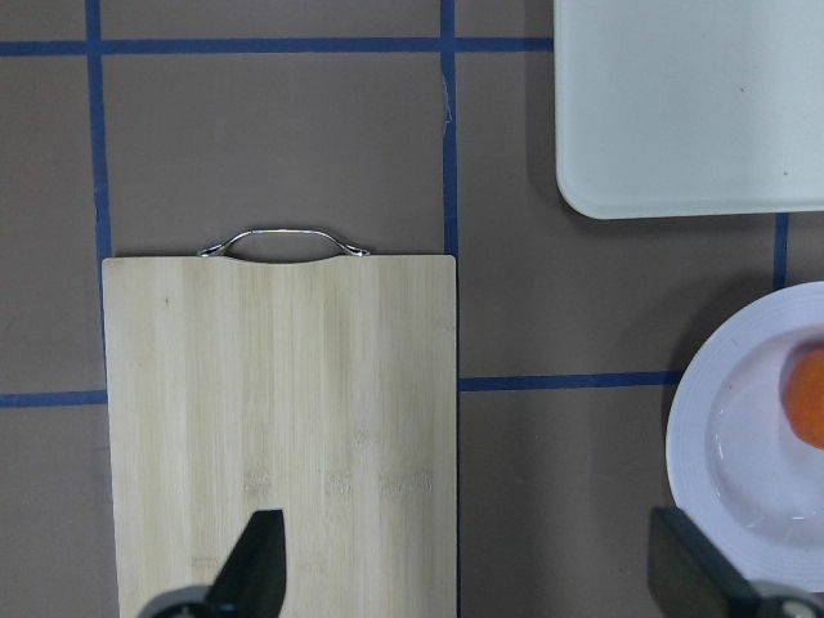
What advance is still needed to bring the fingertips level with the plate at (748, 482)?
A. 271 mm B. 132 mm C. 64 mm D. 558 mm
A. 271 mm
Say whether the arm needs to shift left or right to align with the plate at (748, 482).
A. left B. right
B. right
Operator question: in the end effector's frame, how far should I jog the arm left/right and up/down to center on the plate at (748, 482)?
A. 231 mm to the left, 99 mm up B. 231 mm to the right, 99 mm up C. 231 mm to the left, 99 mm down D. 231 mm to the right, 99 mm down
D. 231 mm to the right, 99 mm down
